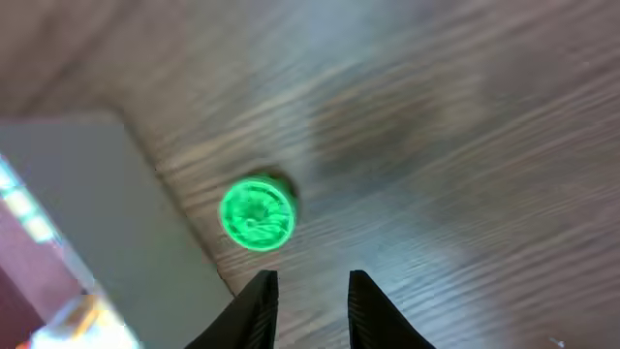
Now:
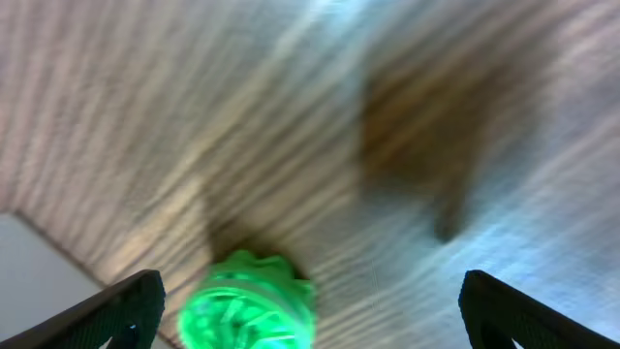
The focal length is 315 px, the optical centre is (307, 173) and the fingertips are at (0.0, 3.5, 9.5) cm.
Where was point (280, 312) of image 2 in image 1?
[286, 202]
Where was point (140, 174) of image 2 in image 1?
[220, 112]
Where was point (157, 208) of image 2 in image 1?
[221, 135]
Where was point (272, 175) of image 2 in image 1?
[294, 136]
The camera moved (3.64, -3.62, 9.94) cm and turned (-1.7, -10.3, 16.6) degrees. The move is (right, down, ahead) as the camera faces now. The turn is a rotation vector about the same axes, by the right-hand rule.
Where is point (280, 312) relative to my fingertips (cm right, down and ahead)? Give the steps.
Same point in image 1: (286, 202)
Lens distortion: small
With the camera's turn undone = (286, 202) rotated by (1.7, 10.3, -16.6) degrees = (350, 189)
Disparity in y = 189 - 312 = -123 px
Pixels from centre = 189 - 173 = 16 px
Depth = (focal length * move down - pixels from centre * move ahead) / disparity = (315 * (-3.62) - 16 * 9.94) / (-123) = (-1140.3 - 159.04) / (-123) = -1299.34 / (-123) = 10.6 cm
Right of the camera = (x - centre x) * depth / focal length = (280 - 307) * 10.6 / 315 = -0.9 cm
Down from the camera = (y - centre y) * depth / focal length = (312 - 173) * 10.6 / 315 = 4.7 cm
From the fingertips = (right, down, depth) - fingertips = (-0.9, 4.7, 10.6) - (0.0, 3.5, 9.5) = (-0.9, 1.2, 1.1) cm
Between the fingers? maybe
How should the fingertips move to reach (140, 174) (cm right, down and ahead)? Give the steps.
Same point in image 1: (220, 112)
Lens distortion: small
With the camera's turn undone = (220, 112) rotated by (1.7, 10.3, -16.6) degrees = (263, 123)
Disparity in x = 263 - 140 = 123 px
Pixels from centre = 263 - 307 = -44 px
Depth = (focal length * move right - pixels from centre * move ahead) / disparity = (315 * 3.64 - (-44) * 9.94) / 123 = (1146.6 - (-437.36)) / 123 = 1583.96 / 123 = 12.9 cm
Right of the camera = (x - centre x) * depth / focal length = (140 - 307) * 12.9 / 315 = -6.8 cm
Down from the camera = (y - centre y) * depth / focal length = (174 - 173) * 12.9 / 315 = 0.0 cm
From the fingertips = (right, down, depth) - fingertips = (-6.8, 0.0, 12.9) - (0.0, 3.5, 9.5) = (-6.8, -3.5, 3.4) cm
Between the fingers? no
